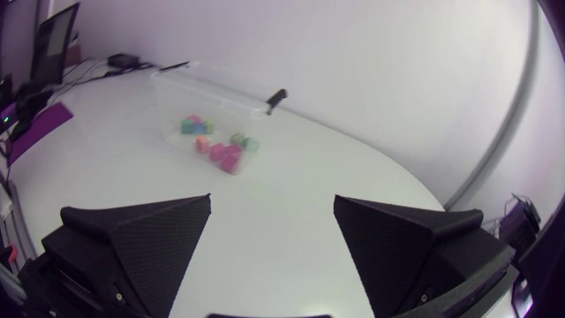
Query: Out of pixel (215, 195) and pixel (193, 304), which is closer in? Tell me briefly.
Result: The nearer one is pixel (193, 304).
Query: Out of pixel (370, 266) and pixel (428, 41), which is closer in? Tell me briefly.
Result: The nearer one is pixel (370, 266).
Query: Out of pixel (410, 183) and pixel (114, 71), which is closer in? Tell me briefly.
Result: The nearer one is pixel (410, 183).
